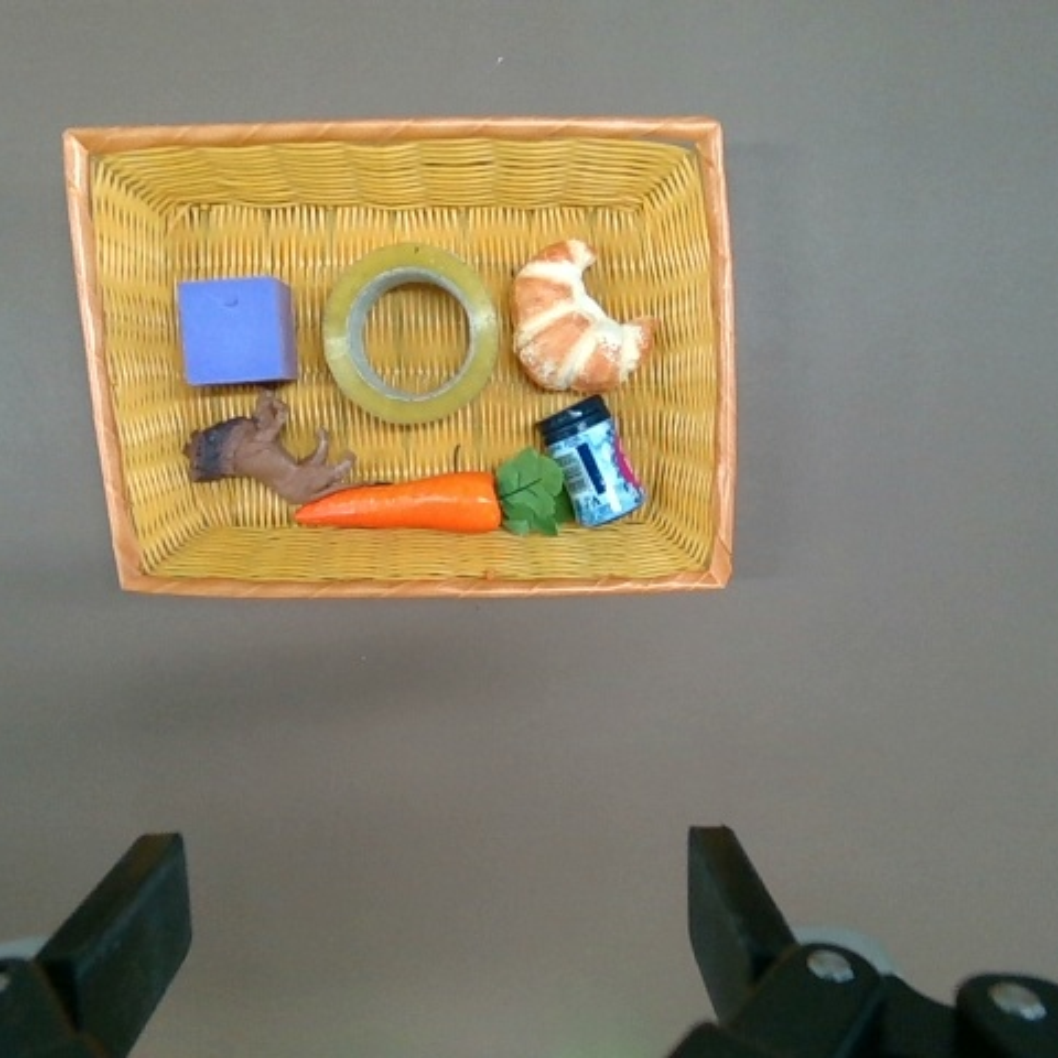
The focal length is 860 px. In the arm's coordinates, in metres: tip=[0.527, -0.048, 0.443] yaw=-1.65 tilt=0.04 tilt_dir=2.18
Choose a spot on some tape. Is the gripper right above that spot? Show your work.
Tape: pixel (411, 263)
Where the gripper would land: (496, 532)
Error right in the image: about -0.052 m
Error up in the image: about 0.174 m
Image right, in the arm's axes = (cos(yaw), sin(yaw)) = (cos(-1.65), sin(-1.65)) = (-0.079, -0.997)
Image up, in the arm's axes = (-sin(yaw), cos(yaw)) = (0.997, -0.079)
Move = error right * image right + error up * image up = -0.052 * (-0.079, -0.997) + 0.174 * (0.997, -0.079) = (0.178, 0.038) m
Target = tip + move = (0.527, -0.048) + (0.178, 0.038) = (0.705, -0.010) m
Distance to move = sqrt(0.178^2 + 0.038^2) = 0.182 m
Lined up (within 0.02 m)? 0.182 >= 0.02, so no
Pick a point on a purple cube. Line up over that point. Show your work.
Purple cube: pixel (234, 320)
Where the gripper would land: (496, 532)
Error right in the image: about -0.157 m
Error up in the image: about 0.138 m
Image right, in the arm's axes = (cos(yaw), sin(yaw)) = (cos(-1.65), sin(-1.65)) = (-0.079, -0.997)
Image up, in the arm's axes = (-sin(yaw), cos(yaw)) = (0.997, -0.079)
Move = error right * image right + error up * image up = -0.157 * (-0.079, -0.997) + 0.138 * (0.997, -0.079) = (0.150, 0.146) m
Target = tip + move = (0.527, -0.048) + (0.150, 0.146) = (0.677, 0.098) m
Distance to move = sqrt(0.150^2 + 0.146^2) = 0.209 m
Lined up before moving (within 0.02 m)? 0.209 >= 0.02, so no
